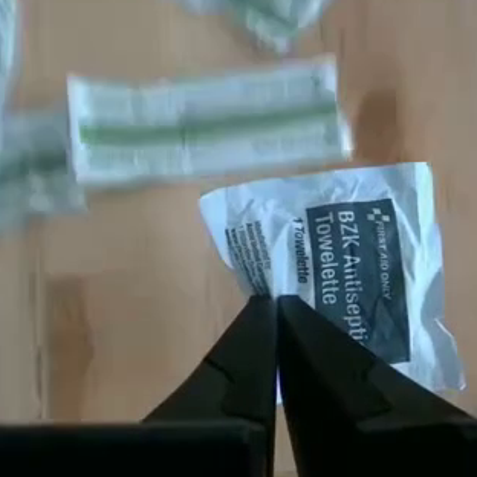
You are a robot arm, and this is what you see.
> If this were one lens of a stereo pair, which would show the smaller disparity between left and right images: the green-and-white strips or the small white packet located at (338, 268)?
the green-and-white strips
> Sliding the camera sideways to get the small white packet located at (338, 268) out of the shot quickest, which way should it move, left or right?
left
> The arm must reach the green-and-white strips, starting from the small white packet located at (338, 268); which direction across the image is that, left or right?
left
> A list sorted from nearest to farthest from the camera puts the small white packet located at (338, 268) before the green-and-white strips. Is that order correct or wrong?
correct
